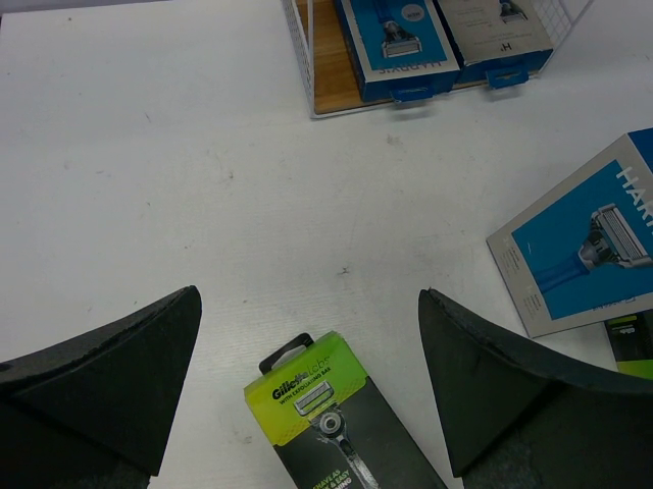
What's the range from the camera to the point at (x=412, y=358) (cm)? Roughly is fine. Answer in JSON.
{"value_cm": 40}
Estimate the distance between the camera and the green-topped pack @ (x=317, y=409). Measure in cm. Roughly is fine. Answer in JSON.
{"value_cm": 33}
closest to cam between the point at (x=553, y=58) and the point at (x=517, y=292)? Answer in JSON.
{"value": "point at (x=517, y=292)"}
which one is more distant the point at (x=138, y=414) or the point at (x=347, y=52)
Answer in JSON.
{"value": "point at (x=347, y=52)"}
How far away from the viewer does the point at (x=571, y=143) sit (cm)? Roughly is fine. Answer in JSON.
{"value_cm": 48}
